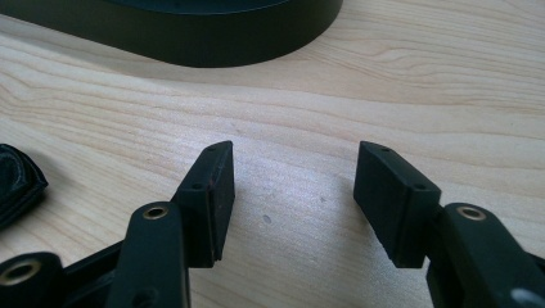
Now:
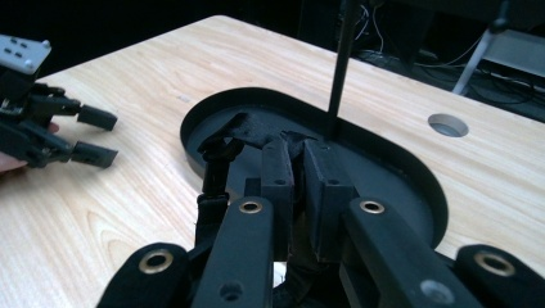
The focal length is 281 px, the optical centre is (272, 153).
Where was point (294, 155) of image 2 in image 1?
moved
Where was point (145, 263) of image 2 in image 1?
on the gripper
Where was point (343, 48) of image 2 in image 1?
out of view
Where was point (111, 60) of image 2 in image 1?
out of view
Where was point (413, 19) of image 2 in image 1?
out of view
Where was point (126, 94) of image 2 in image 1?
out of view
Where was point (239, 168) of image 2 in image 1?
out of view
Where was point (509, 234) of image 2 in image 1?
out of view
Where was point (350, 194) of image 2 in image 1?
on the gripper
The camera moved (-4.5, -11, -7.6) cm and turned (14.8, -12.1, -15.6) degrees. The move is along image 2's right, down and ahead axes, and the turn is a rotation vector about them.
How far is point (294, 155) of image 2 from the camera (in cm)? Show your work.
Same point in image 1: it moved, so can't triangulate
Estimated depth ≈ 11.3 cm
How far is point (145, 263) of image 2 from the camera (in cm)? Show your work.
Same point in image 1: it moves with the camera, so can't triangulate
Estimated depth ≈ 5.7 cm
